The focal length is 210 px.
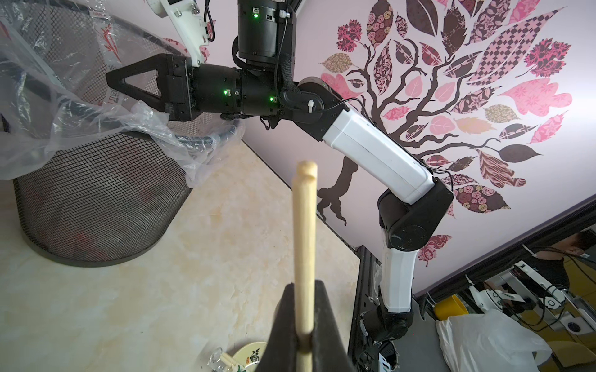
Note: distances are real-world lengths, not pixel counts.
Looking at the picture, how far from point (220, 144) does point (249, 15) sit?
139 mm

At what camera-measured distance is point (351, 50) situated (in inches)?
26.75

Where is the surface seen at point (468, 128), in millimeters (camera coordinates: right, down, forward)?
(505, -140, 623)

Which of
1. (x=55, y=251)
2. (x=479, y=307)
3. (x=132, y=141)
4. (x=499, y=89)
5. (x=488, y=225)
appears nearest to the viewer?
(x=132, y=141)

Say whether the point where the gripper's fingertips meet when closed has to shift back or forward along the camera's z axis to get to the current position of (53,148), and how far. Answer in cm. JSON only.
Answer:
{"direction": "forward", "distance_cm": 6.3}

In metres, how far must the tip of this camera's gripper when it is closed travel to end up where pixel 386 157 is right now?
0.25

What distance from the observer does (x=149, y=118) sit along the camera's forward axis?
18.2cm

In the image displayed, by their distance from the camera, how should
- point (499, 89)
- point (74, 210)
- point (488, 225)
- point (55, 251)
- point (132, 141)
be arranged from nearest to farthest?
point (132, 141) → point (74, 210) → point (55, 251) → point (499, 89) → point (488, 225)

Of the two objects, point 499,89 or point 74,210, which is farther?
point 499,89

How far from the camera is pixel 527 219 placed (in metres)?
0.63

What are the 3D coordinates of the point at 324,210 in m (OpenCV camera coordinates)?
(0.104, 0.124, 0.875)

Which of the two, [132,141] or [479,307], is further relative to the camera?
[479,307]

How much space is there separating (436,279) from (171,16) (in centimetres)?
100.9

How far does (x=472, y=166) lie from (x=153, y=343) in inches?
33.92

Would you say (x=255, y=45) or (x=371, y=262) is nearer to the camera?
(x=255, y=45)

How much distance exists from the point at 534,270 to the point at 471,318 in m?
0.24

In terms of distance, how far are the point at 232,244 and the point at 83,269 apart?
0.24 metres

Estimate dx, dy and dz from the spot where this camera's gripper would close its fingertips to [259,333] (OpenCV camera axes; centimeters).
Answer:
(-7.7, 22.4, 29.8)

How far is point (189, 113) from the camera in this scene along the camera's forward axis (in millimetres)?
243

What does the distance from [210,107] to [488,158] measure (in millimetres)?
771

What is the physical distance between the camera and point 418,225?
1.075ft

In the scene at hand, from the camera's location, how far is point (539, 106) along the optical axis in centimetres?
55.5

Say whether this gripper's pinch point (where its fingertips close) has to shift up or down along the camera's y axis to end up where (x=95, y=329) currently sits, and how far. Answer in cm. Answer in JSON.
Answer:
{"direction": "down", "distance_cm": 13.5}

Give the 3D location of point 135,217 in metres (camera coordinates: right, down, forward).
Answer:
(-0.218, 0.048, 0.275)

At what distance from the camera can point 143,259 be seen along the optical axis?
0.36 m

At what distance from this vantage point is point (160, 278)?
0.35 meters

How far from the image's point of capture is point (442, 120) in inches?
25.24
